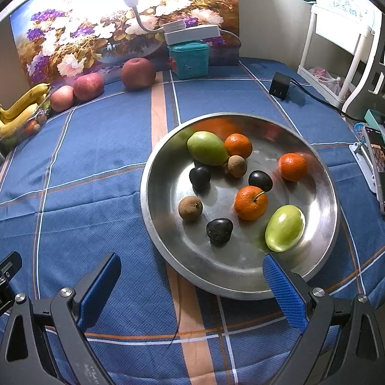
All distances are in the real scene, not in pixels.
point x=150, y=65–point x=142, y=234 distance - 13.4 in
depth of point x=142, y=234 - 7.5 in
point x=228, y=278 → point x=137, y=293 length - 3.7 in
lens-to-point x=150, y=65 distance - 12.2 in
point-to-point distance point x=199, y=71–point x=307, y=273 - 16.3 in
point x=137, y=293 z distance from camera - 6.3 in
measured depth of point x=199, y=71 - 13.5 in
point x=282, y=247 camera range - 6.1 in
